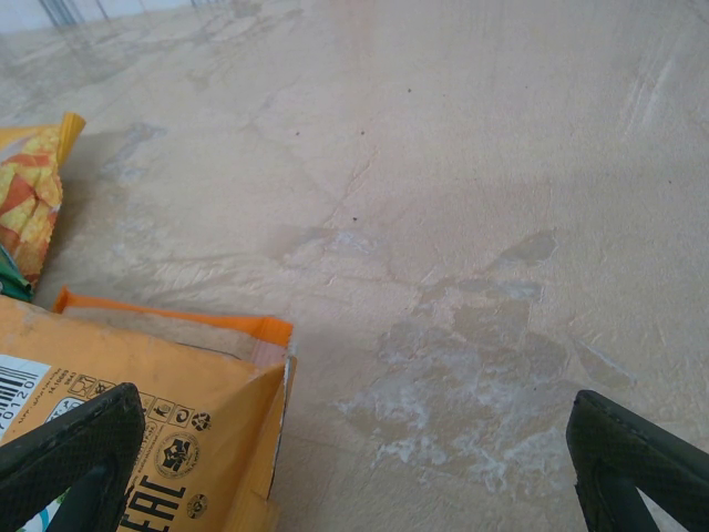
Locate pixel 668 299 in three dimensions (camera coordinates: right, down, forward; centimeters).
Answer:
(11.9, 1.4, 16.2)

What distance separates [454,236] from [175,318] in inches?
4.87

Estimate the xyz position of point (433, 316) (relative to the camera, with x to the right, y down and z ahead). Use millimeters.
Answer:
(32, 21, 171)

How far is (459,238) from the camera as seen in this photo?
0.193 m

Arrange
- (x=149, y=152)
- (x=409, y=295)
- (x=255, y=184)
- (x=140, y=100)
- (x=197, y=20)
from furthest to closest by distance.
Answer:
(x=197, y=20), (x=140, y=100), (x=149, y=152), (x=255, y=184), (x=409, y=295)

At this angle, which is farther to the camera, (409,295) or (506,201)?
(506,201)

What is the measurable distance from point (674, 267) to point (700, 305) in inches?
0.69

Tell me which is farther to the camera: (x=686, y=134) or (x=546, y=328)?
(x=686, y=134)

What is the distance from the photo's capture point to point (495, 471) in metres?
0.135

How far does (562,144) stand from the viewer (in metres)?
0.220

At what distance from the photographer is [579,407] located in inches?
3.39

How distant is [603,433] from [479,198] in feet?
0.465

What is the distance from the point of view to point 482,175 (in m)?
0.215

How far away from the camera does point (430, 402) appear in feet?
0.496

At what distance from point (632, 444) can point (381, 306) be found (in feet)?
0.367

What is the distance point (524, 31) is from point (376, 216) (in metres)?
0.190

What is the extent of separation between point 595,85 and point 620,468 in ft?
0.780

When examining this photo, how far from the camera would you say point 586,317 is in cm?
16.2

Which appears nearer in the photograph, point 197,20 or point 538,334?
point 538,334

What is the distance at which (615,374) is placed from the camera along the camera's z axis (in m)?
0.149

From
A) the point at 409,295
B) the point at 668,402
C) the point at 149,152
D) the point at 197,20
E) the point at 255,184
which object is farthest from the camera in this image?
the point at 197,20

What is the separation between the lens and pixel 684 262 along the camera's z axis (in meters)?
0.171

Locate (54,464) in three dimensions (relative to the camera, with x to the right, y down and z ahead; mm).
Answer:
(-46, 31, 66)
